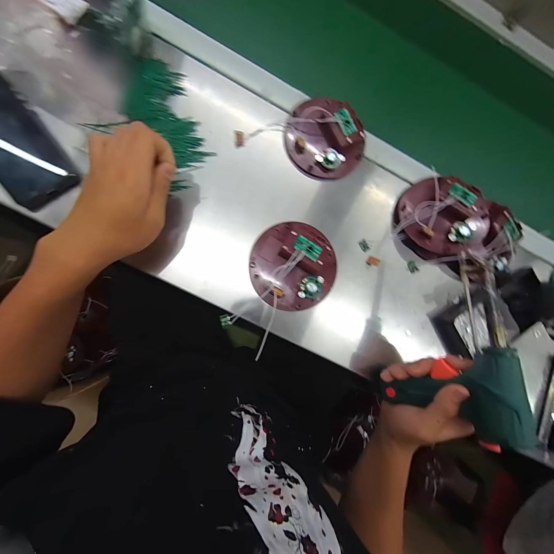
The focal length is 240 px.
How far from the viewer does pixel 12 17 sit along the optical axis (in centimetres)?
27.8

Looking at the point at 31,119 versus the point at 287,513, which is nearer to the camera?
the point at 287,513

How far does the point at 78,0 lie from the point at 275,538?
538mm

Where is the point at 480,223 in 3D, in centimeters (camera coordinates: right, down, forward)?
(29.3, -7.7, 34.8)

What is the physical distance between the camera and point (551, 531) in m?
0.550

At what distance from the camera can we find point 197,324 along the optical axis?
0.436 metres

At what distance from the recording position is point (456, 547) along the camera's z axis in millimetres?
866

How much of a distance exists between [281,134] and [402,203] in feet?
0.683

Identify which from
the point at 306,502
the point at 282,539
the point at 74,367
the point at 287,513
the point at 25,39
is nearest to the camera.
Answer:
the point at 282,539

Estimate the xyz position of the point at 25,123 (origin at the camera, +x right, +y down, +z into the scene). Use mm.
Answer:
(-313, -191, 300)

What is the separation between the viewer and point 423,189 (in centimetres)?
35.9

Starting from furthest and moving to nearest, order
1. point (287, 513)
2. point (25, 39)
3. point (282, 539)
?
point (25, 39)
point (287, 513)
point (282, 539)

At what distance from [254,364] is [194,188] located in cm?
31.8

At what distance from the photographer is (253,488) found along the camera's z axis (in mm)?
229

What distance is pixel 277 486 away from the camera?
0.788 feet

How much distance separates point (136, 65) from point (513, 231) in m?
0.586

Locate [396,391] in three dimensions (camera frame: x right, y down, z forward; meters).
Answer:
(0.153, 0.147, 0.310)

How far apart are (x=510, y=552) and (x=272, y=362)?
2.741 ft

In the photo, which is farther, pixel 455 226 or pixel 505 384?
pixel 455 226

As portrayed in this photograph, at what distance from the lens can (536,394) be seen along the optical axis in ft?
1.278

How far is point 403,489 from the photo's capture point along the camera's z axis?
32.0 centimetres

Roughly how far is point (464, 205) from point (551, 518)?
772 millimetres

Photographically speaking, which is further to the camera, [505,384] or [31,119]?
[31,119]
